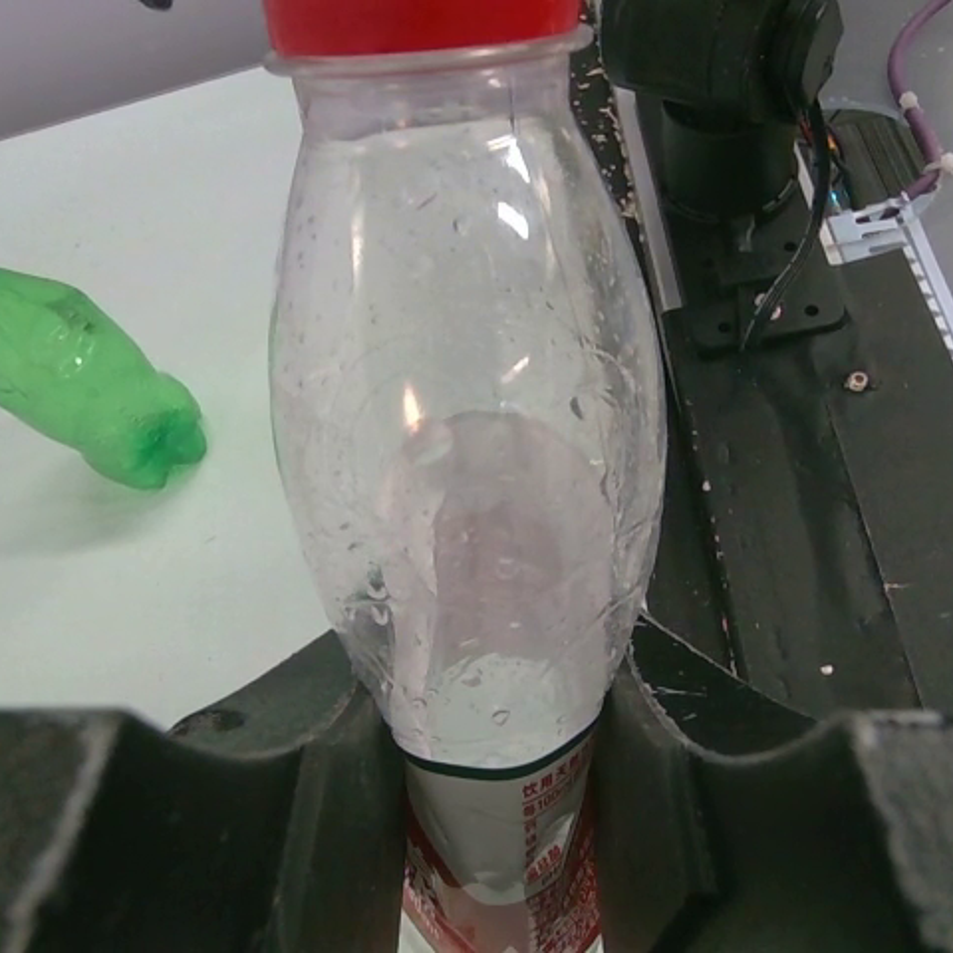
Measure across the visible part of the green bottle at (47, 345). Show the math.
Physical span ~ 5.9 cm
Edges: (6, 408), (82, 294)
Span in pixels = sqrt((82 - 6)**2 + (408 - 294)**2) = 137 px
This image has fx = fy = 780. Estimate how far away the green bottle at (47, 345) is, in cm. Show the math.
Depth = focal length * physical span / span in pixels = 780 * 5.9 / 137 = 33.6 cm
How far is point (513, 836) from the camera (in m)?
0.10
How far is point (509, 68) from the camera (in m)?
0.07
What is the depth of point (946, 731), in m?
0.03
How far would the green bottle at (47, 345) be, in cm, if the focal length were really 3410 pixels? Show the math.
Depth = focal length * physical span / span in pixels = 3410 * 5.9 / 137 = 146.9 cm
